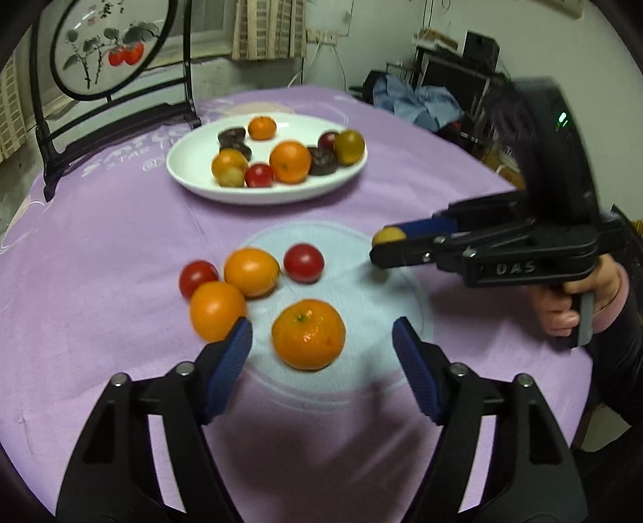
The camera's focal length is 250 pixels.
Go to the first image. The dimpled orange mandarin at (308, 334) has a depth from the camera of 12.7 cm.
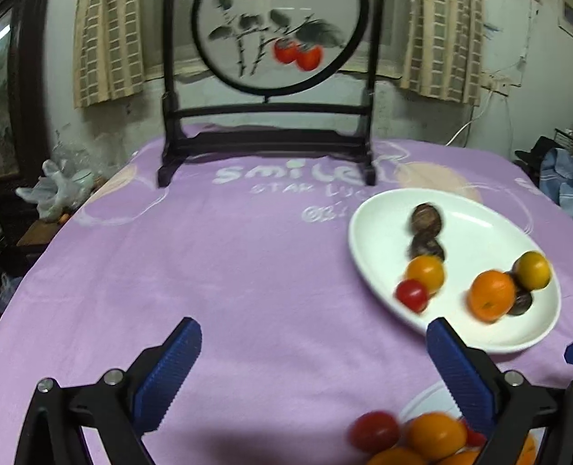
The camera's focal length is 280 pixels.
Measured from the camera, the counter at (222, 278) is 26.2 cm away.
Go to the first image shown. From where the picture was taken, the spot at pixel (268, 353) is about 14.6 cm away.
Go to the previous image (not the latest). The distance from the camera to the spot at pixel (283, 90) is 56.6 cm.
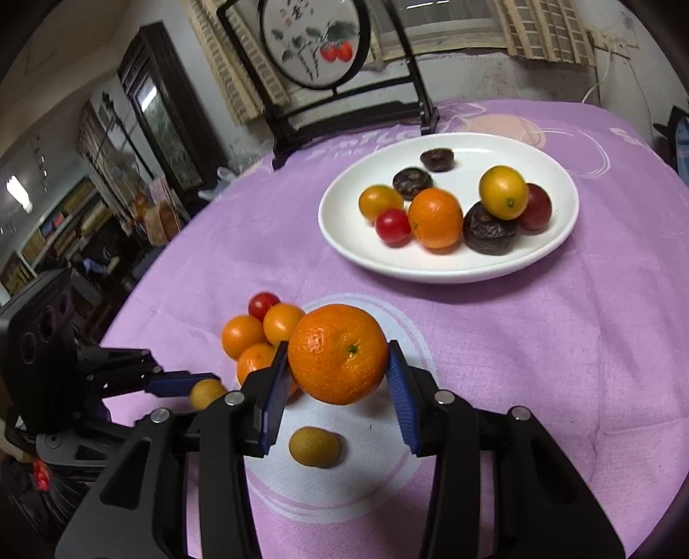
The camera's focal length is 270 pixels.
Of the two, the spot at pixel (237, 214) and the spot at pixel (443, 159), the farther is the spot at pixel (237, 214).
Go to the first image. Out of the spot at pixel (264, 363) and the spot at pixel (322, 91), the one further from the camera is the spot at pixel (322, 91).
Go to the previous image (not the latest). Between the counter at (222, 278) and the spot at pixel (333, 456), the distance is 18.4 cm.
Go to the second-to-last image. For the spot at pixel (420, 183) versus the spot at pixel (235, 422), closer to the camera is the spot at pixel (235, 422).
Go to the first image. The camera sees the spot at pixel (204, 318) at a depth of 12.6 cm.
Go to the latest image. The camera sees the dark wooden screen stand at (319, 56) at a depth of 37.5 cm.
